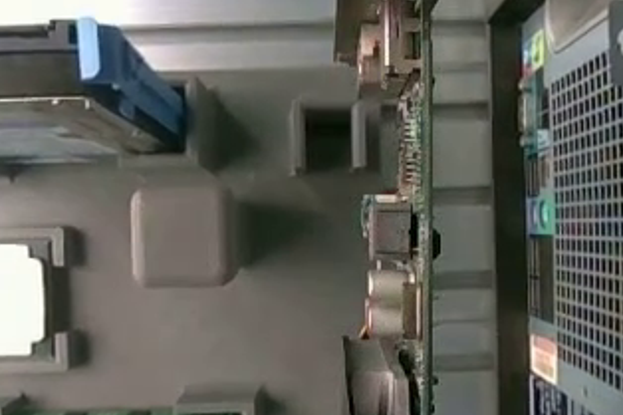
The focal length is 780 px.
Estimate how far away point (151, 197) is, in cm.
22.7
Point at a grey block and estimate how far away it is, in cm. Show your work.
Location: (183, 221)
Opposite edges: (131, 234), (235, 234)
Span in pixels = 235 − 131 = 104 px
Real span ≈ 3.0 cm
Depth = focal length × real span / span in pixels = 780 × 3.0 / 104 = 22.5 cm
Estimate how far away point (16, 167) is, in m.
0.358
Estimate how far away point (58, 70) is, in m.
0.213
